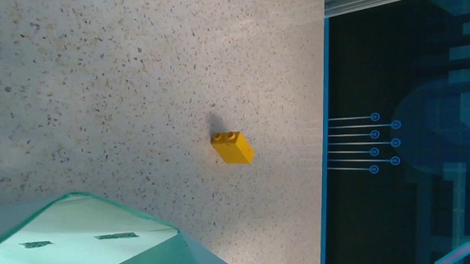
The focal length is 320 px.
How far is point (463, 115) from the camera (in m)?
0.585
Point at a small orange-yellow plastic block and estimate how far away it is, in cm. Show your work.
Position in the image: (232, 146)
Edges: (214, 147), (251, 147)
Size in the image = 251 - 214 = 37 px
Real size ~ 4.0 cm
Depth = focal length * real size / size in the image = 320 * 4.0 / 37 = 34.6 cm
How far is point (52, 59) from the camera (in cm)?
20.3
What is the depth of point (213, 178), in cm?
34.9
